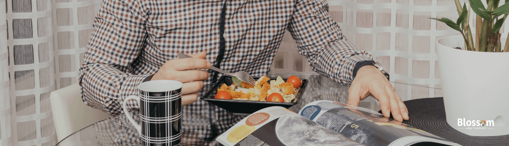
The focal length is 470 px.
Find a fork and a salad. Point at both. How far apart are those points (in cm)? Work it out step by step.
Fork: pixel (237, 74), depth: about 99.2 cm
Salad: pixel (262, 90), depth: about 94.6 cm
Offset across the image: about 6.0 cm
Depth offset = 99.2 - 94.6 = 4.6 cm
Straight-line distance = sqrt(offset across the image^2 + depth offset^2) = sqrt(6.0^2 + 4.6^2) = 7.6 cm
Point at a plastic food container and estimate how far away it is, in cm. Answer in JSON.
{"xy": [246, 104], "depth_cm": 86.5}
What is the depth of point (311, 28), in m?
1.277
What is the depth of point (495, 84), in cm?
74.2
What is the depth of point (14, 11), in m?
1.264
